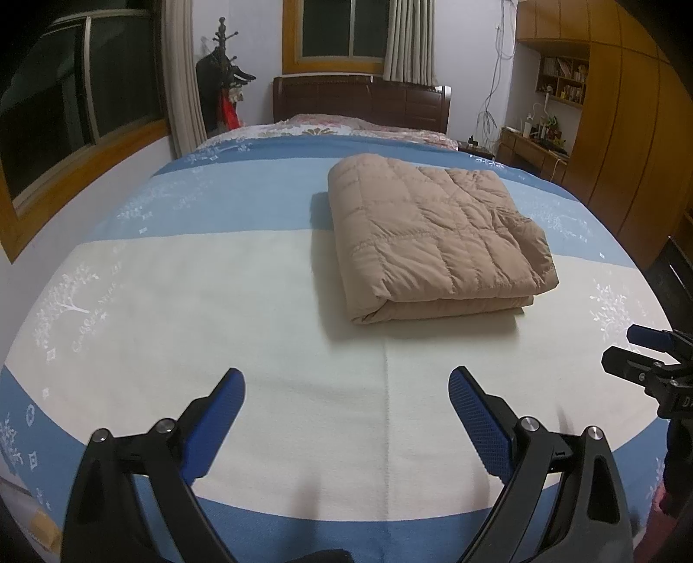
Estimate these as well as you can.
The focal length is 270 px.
From where this photo was taken, how far away is pixel column 490, row 150? Reply in plain English.
Somewhere near 2.487m.

nearer the camera? pixel column 179, row 459 or pixel column 150, row 181
Reply in plain English.
Should be pixel column 179, row 459.

Give me the depth of pixel column 189, row 156. Reply in plain English.
Maybe 0.748m.

Is it the case that pixel column 278, row 499 is closer to the camera than pixel column 461, row 132? True or false?
true

Tell me if pixel column 412, row 220 is nearer to the camera than 0.11m. True or false?
false

Compute the norm of the vector from pixel column 412, row 220 to pixel column 179, row 459. Reply in plain English.
About 0.270m, straight-line.

